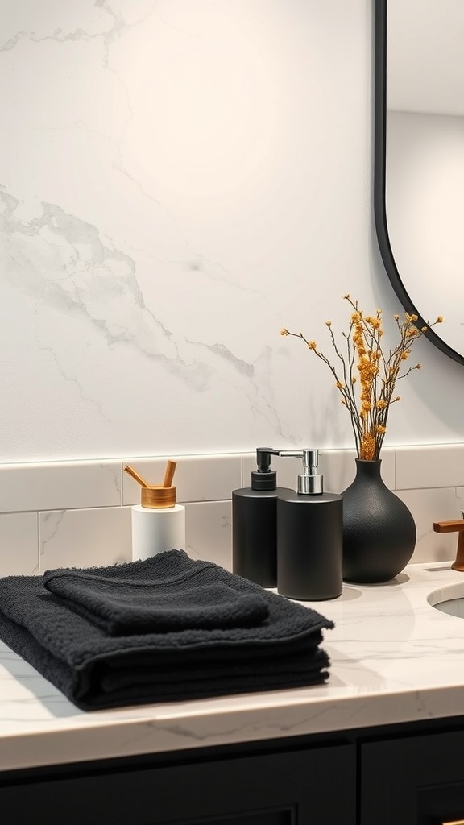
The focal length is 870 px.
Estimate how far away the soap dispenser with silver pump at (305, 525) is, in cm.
114.5
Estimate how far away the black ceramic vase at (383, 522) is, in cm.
125.9
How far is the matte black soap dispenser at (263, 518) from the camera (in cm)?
123.3
